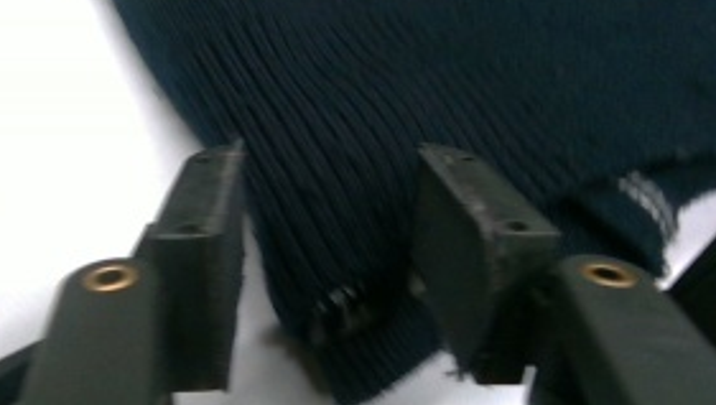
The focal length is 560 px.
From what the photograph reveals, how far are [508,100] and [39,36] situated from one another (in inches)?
5.14

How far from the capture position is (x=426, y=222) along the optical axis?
4.12 inches

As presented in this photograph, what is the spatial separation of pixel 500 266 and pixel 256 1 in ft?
0.39

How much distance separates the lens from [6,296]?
0.11 meters

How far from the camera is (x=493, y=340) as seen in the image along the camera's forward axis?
84mm

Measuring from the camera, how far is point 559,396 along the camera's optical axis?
3.00 inches

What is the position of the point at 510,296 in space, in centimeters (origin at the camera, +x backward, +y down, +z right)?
(-8.2, 1.4, 2.2)

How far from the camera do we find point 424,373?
123mm

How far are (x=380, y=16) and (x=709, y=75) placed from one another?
0.323 ft

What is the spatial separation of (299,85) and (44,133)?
65 mm

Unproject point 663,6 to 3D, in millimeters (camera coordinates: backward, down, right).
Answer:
(-195, -64, 100)

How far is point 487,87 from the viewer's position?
0.15 m

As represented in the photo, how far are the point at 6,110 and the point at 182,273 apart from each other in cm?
9.2

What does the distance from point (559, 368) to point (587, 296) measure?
1.0cm

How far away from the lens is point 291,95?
13.7 centimetres

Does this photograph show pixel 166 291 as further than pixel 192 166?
No

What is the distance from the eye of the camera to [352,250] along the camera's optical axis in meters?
0.11

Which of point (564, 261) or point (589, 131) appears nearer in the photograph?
point (564, 261)

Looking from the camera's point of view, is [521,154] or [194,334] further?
[521,154]

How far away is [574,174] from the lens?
0.13m

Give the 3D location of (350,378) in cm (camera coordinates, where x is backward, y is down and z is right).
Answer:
(-11.7, 3.7, -0.2)

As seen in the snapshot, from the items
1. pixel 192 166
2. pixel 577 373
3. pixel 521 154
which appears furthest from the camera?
pixel 521 154

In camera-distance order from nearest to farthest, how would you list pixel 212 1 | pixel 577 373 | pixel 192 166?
1. pixel 577 373
2. pixel 192 166
3. pixel 212 1
